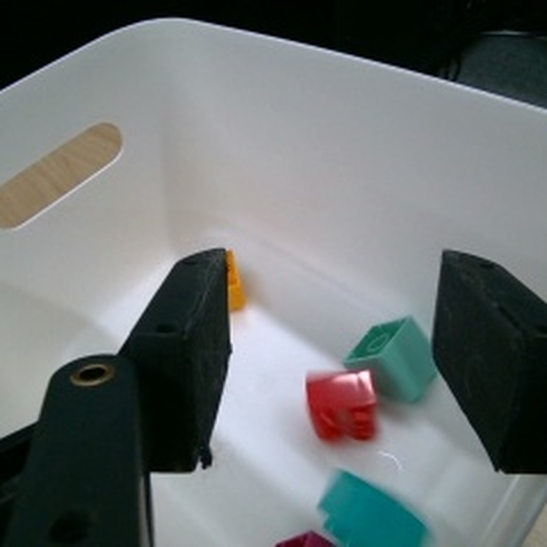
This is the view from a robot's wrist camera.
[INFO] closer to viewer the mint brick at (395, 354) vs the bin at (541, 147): bin
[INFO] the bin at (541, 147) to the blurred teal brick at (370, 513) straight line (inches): 6.2
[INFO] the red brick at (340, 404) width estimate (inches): 1.3
